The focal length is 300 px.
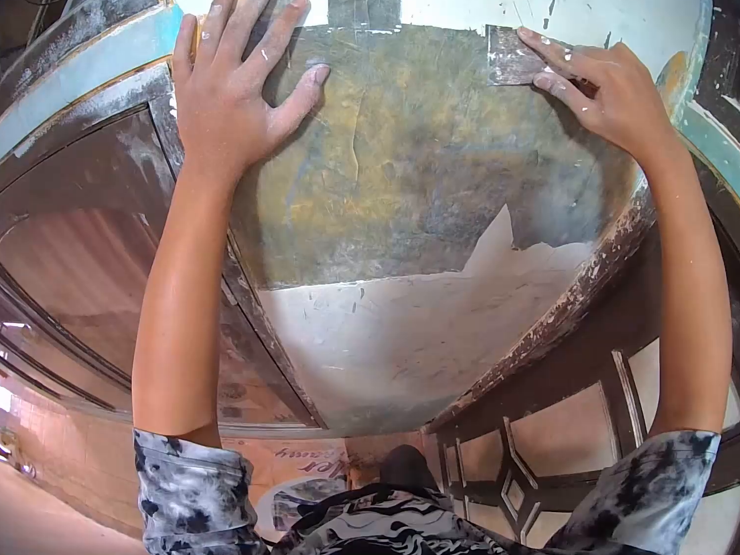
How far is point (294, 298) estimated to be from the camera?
46.8 centimetres

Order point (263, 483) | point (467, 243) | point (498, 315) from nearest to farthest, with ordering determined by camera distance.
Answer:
point (467, 243) < point (498, 315) < point (263, 483)

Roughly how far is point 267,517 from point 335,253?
201.5 cm

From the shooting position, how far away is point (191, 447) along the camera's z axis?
0.621ft

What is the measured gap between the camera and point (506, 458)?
2.943 feet

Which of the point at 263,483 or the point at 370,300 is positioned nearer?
the point at 370,300

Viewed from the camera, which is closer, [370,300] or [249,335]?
[370,300]

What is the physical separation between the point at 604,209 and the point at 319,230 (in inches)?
16.76

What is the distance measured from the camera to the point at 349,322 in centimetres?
53.6

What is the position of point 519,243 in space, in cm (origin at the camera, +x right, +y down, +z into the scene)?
(21.9, -5.2, 40.7)

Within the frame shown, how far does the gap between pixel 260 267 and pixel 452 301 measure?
0.323 m

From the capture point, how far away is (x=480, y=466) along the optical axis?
1.081 m

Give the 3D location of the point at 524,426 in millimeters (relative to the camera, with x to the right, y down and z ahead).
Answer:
(513, 486, 819)

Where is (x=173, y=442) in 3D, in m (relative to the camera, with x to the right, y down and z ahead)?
(-0.160, 0.134, 0.181)

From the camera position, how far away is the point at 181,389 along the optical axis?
0.198 meters

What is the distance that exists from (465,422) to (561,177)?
139.6 centimetres

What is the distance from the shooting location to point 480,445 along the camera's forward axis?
3.681ft

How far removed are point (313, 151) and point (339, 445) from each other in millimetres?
1970

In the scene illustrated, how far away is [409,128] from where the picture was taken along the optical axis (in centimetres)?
25.8

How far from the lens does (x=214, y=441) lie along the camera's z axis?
23.1 cm

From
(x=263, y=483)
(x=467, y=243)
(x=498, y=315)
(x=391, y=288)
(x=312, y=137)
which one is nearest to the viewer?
(x=312, y=137)

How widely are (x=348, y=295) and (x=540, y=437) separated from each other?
2.461 feet

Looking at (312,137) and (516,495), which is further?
(516,495)
